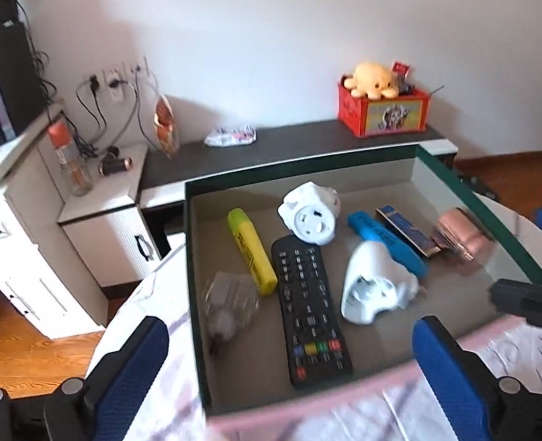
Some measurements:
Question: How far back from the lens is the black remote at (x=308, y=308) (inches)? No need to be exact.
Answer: 9 inches

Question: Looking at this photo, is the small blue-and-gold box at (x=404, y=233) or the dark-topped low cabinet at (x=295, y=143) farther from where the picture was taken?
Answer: The dark-topped low cabinet

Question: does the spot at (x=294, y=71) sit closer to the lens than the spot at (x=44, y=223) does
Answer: No

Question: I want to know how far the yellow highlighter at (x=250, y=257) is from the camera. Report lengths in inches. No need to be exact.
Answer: 11 inches

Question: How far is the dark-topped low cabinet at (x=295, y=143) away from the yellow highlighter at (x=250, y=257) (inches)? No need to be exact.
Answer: 36 inches

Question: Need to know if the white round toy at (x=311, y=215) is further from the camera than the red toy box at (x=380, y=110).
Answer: No

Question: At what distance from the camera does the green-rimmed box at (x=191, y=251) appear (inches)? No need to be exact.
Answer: 10 inches

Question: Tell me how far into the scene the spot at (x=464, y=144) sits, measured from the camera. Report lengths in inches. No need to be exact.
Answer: 60 inches

